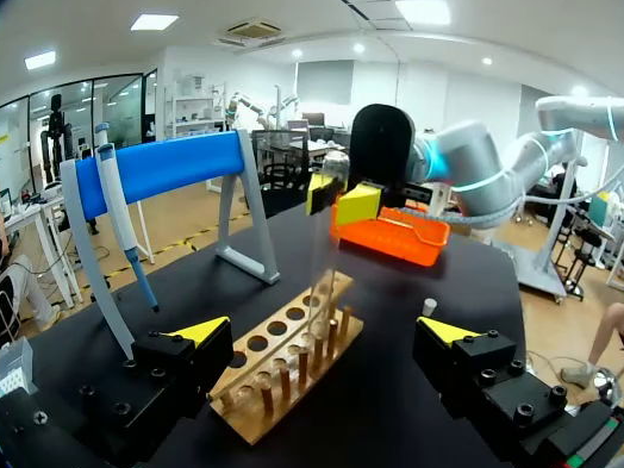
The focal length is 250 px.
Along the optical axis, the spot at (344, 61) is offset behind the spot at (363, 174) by 4559mm.
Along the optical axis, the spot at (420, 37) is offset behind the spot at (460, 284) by 2148mm.
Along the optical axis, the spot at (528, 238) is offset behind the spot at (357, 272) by 1980mm.
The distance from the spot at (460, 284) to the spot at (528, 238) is 3274mm.
